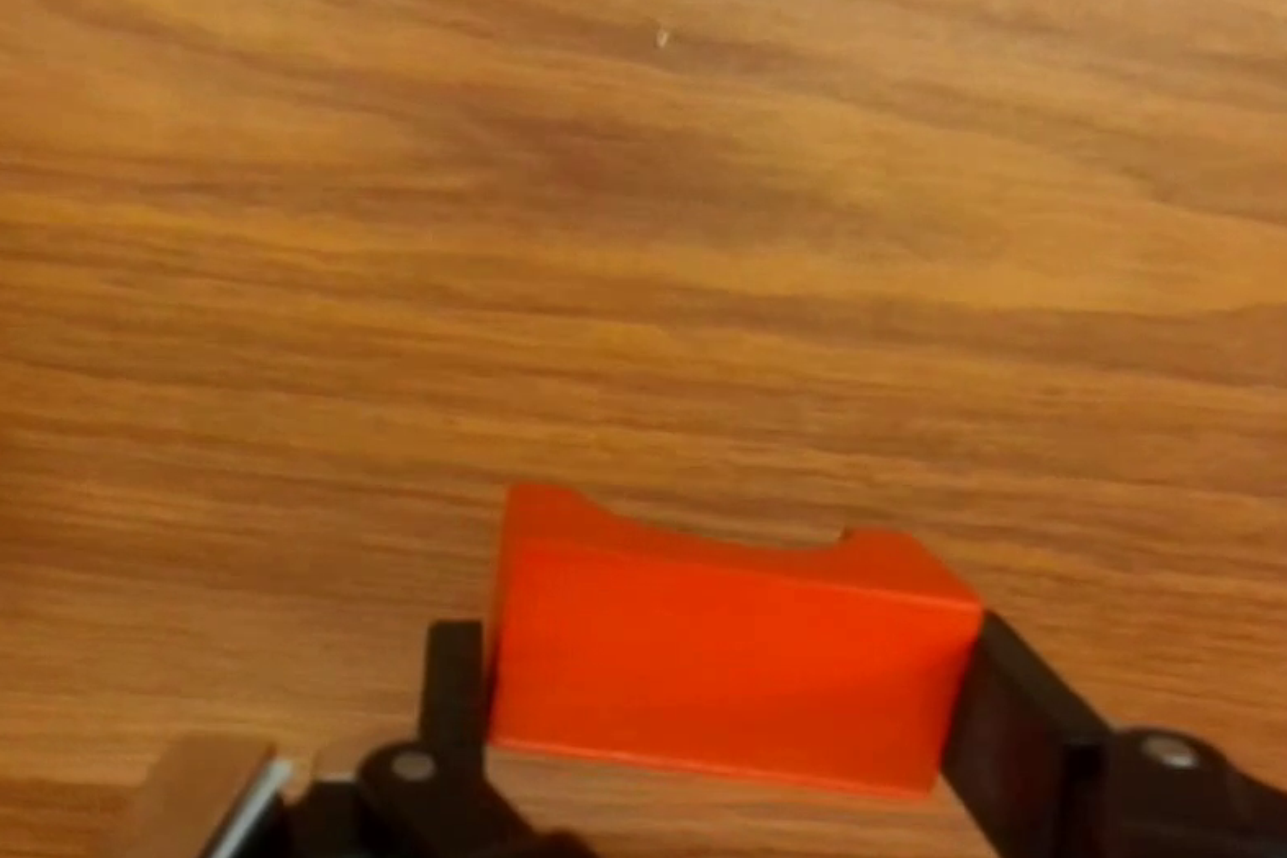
Q1. how big is the orange block at pixel 696,654 lengthwise
I need it in m. Roughly is fine. Answer in JSON.
A1. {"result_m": 0.06}

Q2. What is the distance between the camera and the orange block at pixel 696,654? I need it in m. Roughly is fine. Answer in JSON.
A2. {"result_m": 0.15}

Q3. teleop here, will the orange block at pixel 696,654 fit between the pads at 0.01m open? Answer in JSON.
A3. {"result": false}

